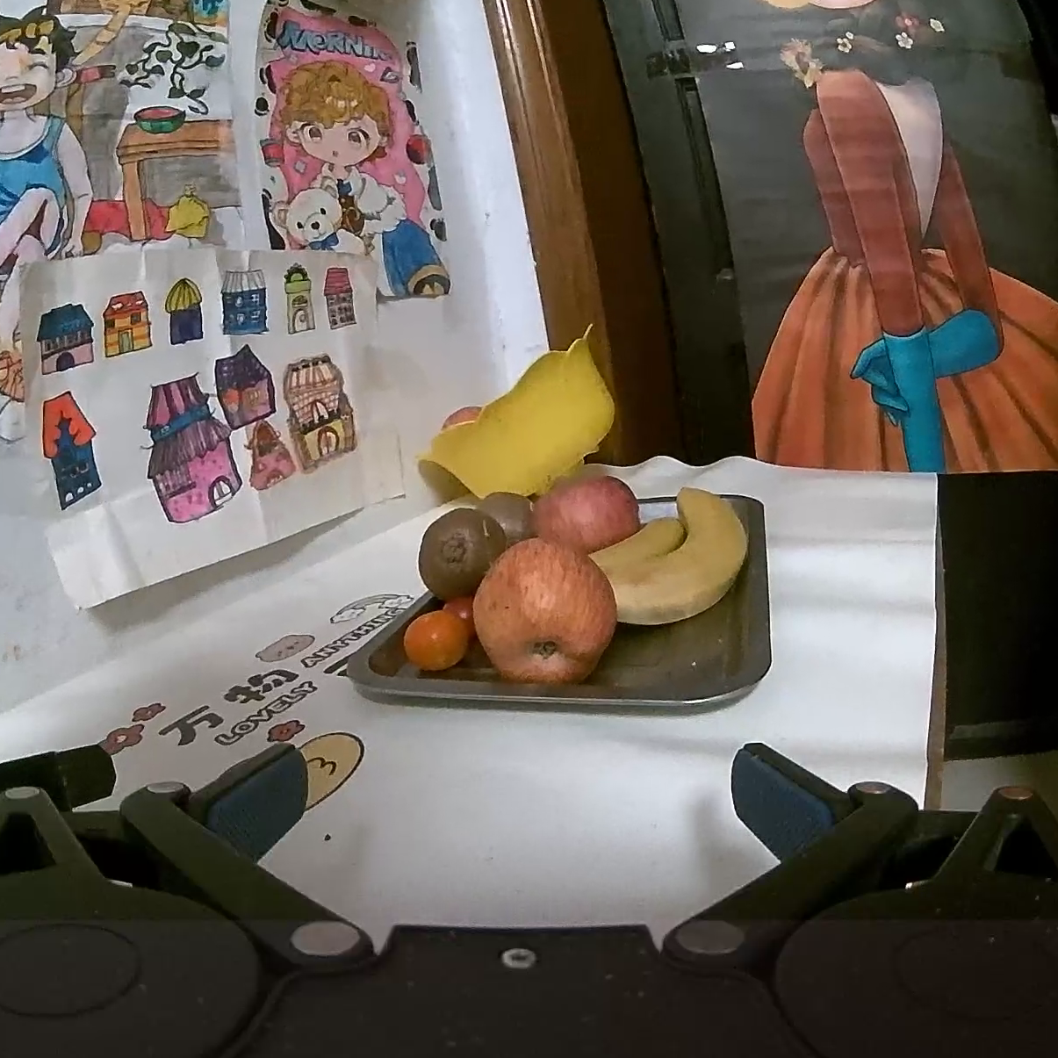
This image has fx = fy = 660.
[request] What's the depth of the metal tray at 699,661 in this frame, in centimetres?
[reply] 30.2
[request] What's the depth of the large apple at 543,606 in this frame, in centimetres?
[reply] 27.3
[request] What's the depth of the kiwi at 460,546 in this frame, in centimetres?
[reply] 36.7
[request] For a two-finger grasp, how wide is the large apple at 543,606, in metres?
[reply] 0.061
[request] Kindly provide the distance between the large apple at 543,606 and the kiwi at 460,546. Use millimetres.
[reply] 108
